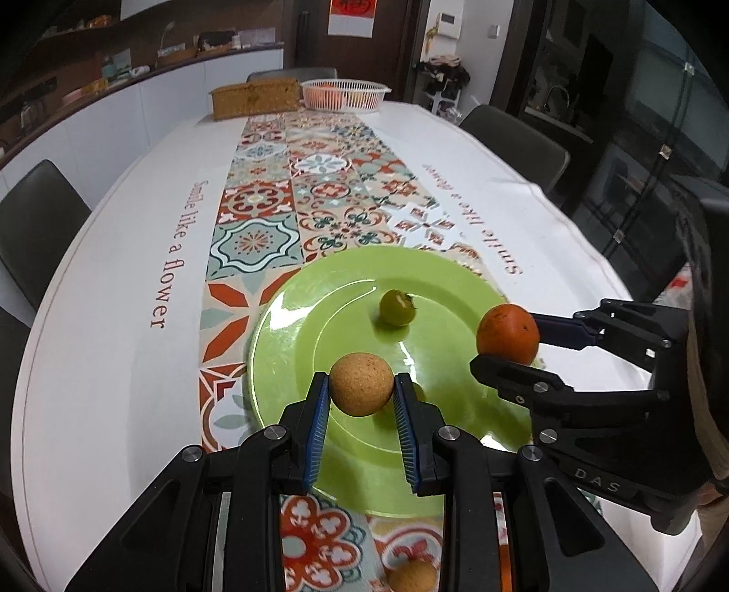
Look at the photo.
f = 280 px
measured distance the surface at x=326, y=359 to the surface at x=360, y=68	2.275 m
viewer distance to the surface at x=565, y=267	0.314 m
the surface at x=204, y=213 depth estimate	0.301 m
